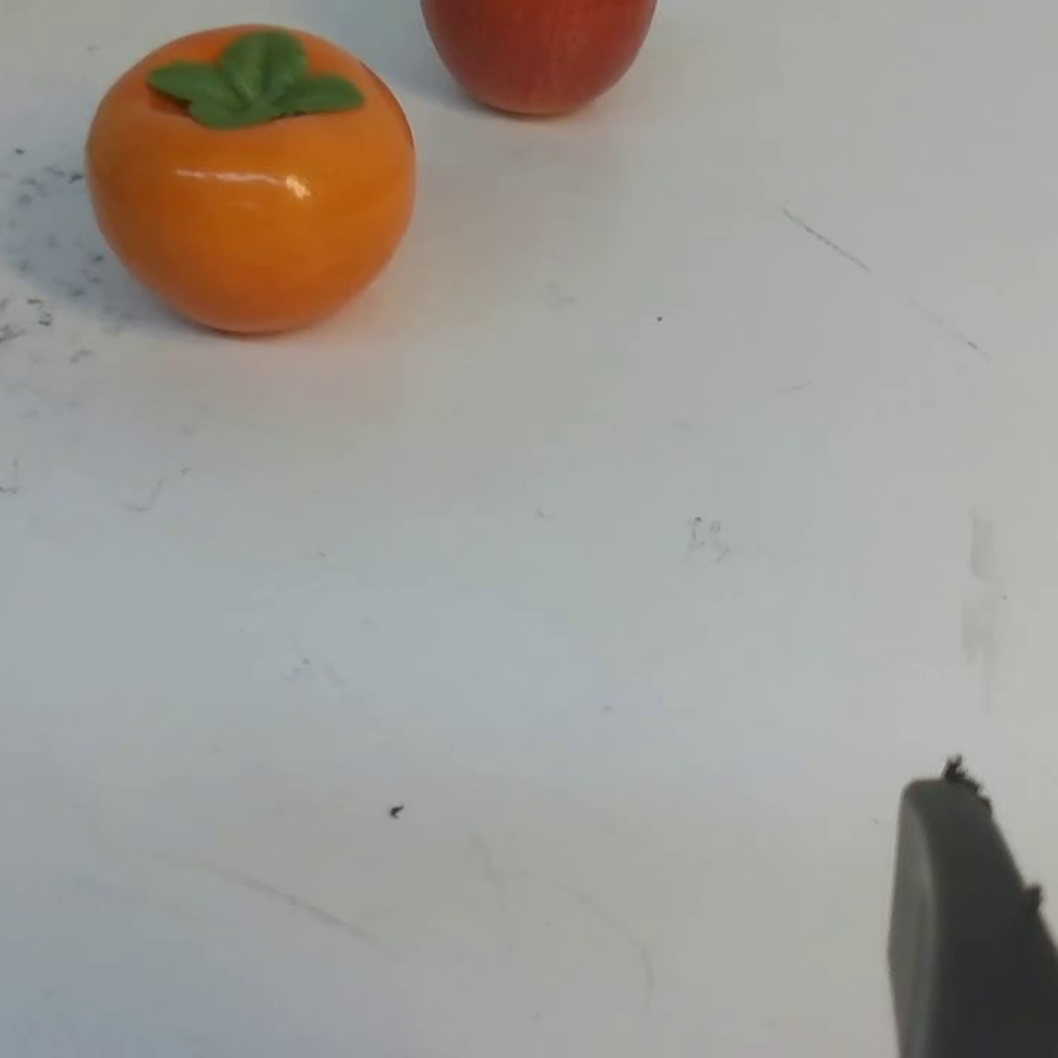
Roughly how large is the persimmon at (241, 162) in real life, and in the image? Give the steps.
Real span ≈ 7.9 cm
Opposite edges: (141, 62), (365, 286)
Span in pixels = √((365 - 141)² + (286 - 62)²) = 317 px
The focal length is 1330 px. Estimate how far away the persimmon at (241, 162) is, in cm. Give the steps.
Distance = focal length · real span / span in pixels = 1330 · 7.9 / 317 = 33.1 cm
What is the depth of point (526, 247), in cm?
40.7
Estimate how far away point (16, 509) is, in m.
0.304
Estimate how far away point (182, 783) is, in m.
0.255
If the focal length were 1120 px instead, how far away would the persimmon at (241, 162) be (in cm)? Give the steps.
Distance = focal length · real span / span in pixels = 1120 · 7.9 / 317 = 27.9 cm
